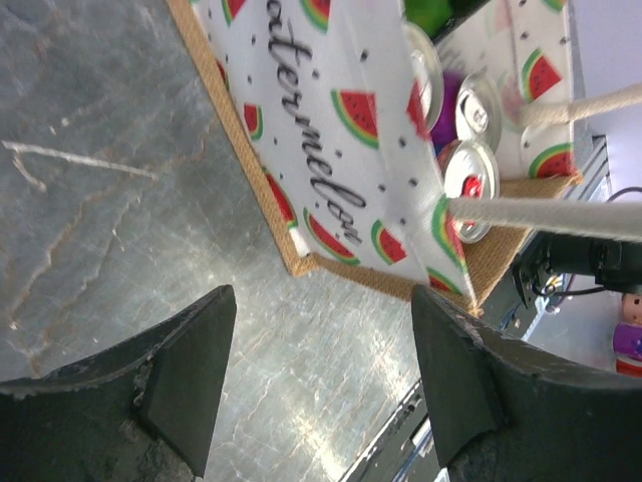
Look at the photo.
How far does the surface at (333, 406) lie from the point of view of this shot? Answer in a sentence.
The surface at (333, 406) has a depth from the camera of 0.326m.
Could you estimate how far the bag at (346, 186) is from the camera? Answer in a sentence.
The range from the camera to the bag at (346, 186) is 0.199m.
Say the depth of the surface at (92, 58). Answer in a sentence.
In this image, the depth of the surface at (92, 58) is roughly 0.204m.
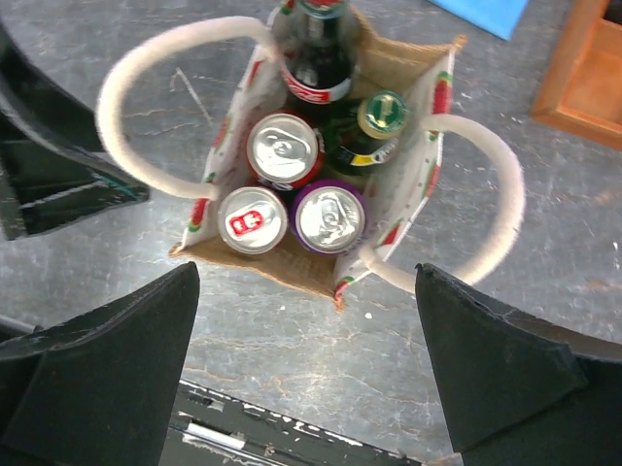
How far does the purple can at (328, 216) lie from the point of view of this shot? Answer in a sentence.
The purple can at (328, 216) has a depth from the camera of 0.306m.
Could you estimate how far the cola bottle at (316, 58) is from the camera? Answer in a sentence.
The range from the camera to the cola bottle at (316, 58) is 0.241m.
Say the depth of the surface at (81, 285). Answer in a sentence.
In this image, the depth of the surface at (81, 285) is roughly 0.433m.
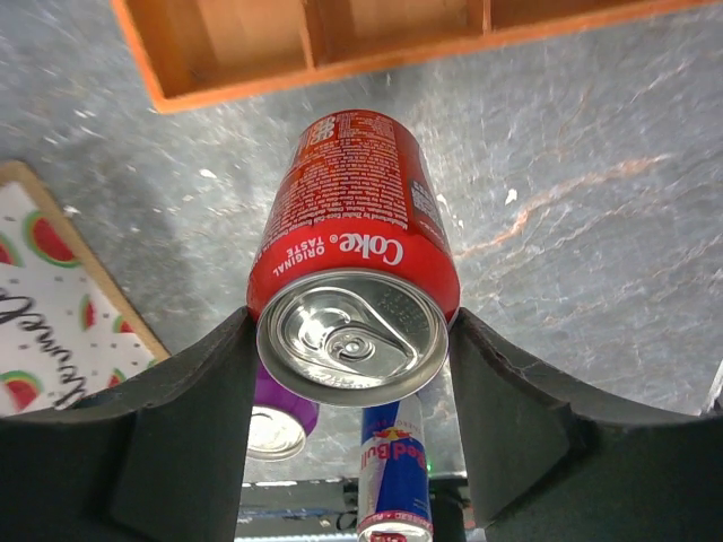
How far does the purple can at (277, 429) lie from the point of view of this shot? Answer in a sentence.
The purple can at (277, 429) has a depth from the camera of 0.266m.
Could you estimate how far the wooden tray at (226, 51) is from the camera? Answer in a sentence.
The range from the camera to the wooden tray at (226, 51) is 0.255m.
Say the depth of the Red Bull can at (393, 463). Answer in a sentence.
In this image, the depth of the Red Bull can at (393, 463) is roughly 0.321m.
